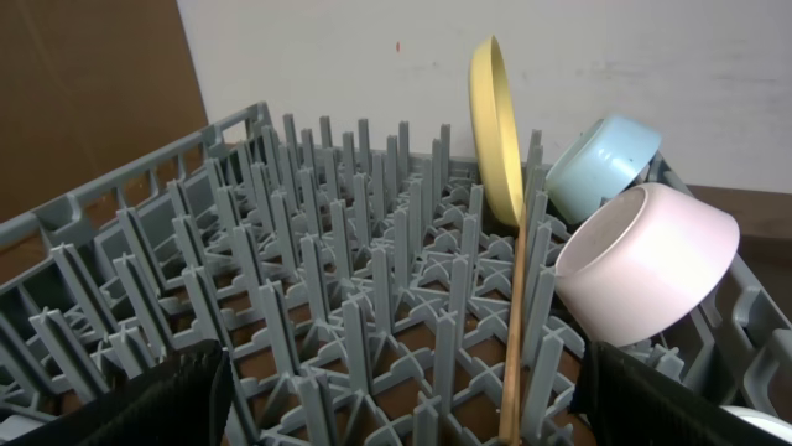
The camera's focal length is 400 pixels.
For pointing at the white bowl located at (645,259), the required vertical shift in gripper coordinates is down.
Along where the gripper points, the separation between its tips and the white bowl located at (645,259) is 12.2 cm.
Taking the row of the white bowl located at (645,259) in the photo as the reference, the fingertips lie below it.
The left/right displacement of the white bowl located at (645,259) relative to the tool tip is 13.8 cm right.
